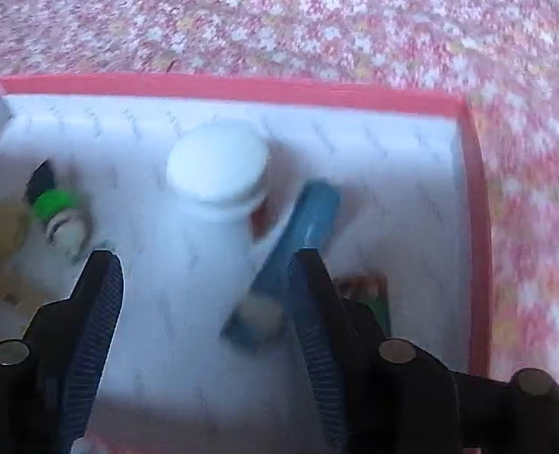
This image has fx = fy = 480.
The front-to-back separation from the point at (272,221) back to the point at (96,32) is 13.1 centimetres.
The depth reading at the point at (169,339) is 19.1 centimetres.
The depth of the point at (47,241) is 22.0 centimetres.
